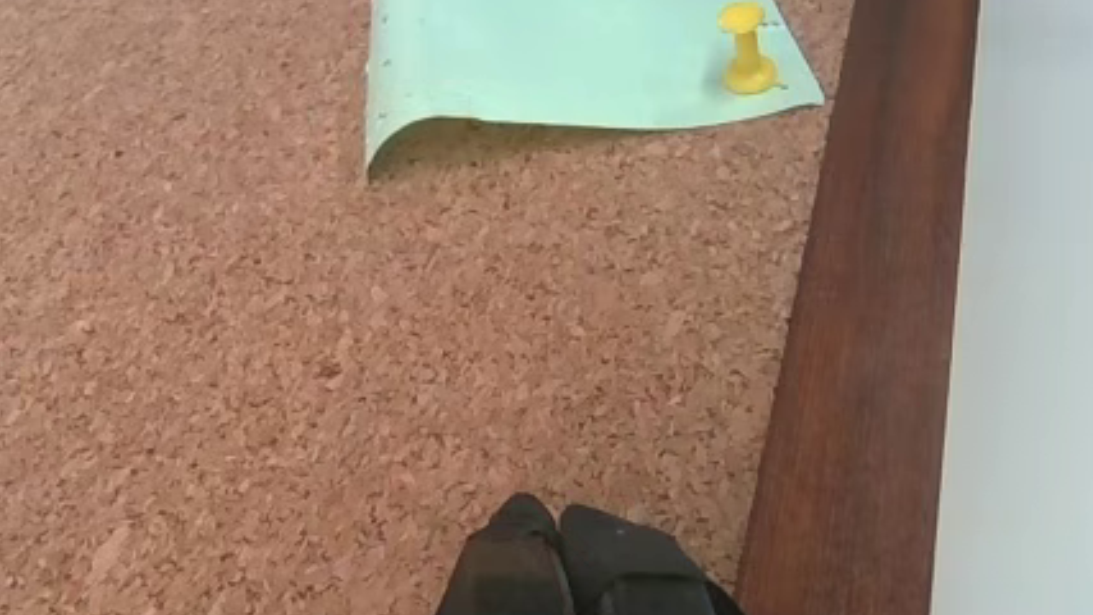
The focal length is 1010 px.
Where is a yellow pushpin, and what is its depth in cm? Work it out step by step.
Pixel: (748, 47)
Opposite edges: (744, 0), (752, 92)
Span in pixels = sqrt((752 - 744)^2 + (92 - 0)^2) = 92 px
Physical span: about 1.3 cm
Distance = focal length * physical span / span in pixels = 1010 * 1.3 / 92 = 14.3 cm
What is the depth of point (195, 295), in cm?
14.2
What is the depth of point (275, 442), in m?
0.123
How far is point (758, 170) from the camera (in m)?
0.138
